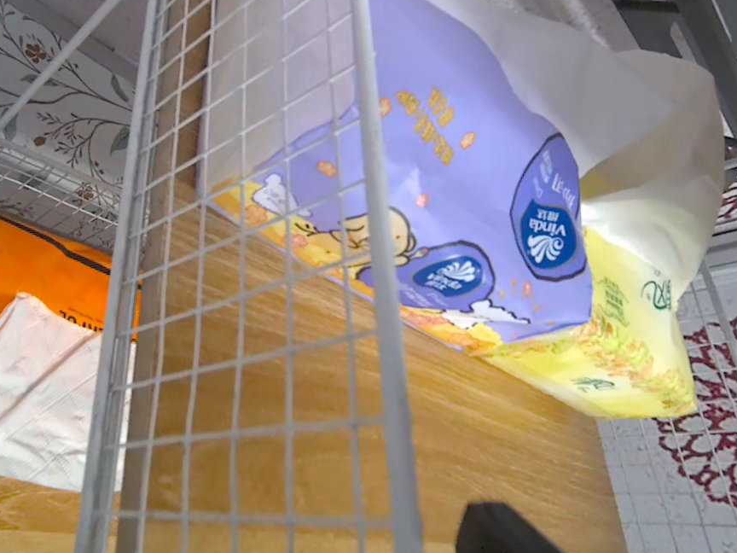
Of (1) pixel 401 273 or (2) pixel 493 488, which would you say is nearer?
(1) pixel 401 273

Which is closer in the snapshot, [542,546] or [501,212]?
[542,546]

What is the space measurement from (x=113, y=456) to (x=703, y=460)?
80.4 cm

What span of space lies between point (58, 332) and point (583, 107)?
252mm

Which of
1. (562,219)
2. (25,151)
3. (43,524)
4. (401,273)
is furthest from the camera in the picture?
(25,151)

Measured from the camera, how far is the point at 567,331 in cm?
23.3

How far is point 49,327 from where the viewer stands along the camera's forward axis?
0.882 ft

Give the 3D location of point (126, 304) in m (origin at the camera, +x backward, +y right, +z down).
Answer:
(-0.140, -0.063, 0.007)

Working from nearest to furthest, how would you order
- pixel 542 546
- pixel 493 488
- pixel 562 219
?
pixel 542 546 < pixel 562 219 < pixel 493 488

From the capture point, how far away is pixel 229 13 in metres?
0.158

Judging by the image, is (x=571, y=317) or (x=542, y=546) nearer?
(x=542, y=546)

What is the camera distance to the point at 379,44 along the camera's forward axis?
0.148 metres

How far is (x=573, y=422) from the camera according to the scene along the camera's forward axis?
0.340 meters

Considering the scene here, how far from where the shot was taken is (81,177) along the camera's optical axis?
37.9 cm

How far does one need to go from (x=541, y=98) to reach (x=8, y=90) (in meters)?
0.349

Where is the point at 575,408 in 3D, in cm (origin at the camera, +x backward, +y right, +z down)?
(-32.6, 9.5, 5.8)

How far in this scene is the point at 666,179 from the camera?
257 millimetres

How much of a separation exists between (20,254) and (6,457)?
0.304ft

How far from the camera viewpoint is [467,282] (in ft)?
0.622

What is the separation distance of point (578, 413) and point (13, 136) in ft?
1.248

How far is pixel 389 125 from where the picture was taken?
6.01 inches

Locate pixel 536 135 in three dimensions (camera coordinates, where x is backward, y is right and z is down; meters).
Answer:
(-0.191, 0.049, -0.042)

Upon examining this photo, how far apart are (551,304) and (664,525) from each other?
694mm
